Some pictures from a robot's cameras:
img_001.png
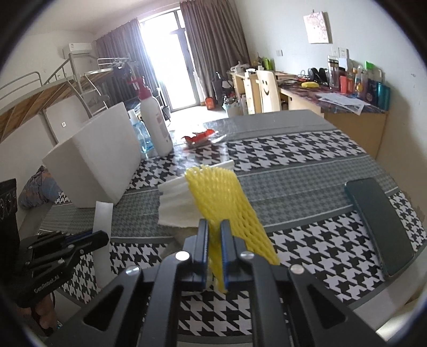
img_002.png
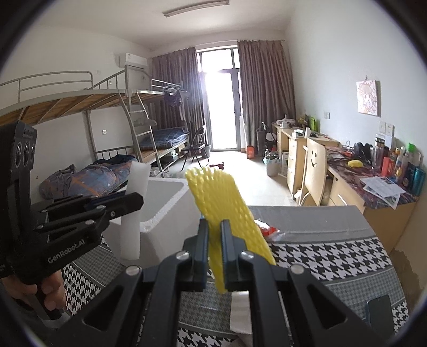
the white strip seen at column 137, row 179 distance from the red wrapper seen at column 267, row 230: 12 inches
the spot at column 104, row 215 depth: 4 inches
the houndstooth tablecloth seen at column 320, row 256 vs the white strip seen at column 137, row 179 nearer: The white strip
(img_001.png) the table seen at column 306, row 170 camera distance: 9 inches
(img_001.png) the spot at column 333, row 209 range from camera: 7 inches
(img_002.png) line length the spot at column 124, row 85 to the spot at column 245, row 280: 137 inches
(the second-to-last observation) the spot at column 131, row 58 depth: 93 inches
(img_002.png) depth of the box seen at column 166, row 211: 9 inches
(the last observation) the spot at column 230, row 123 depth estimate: 138 inches
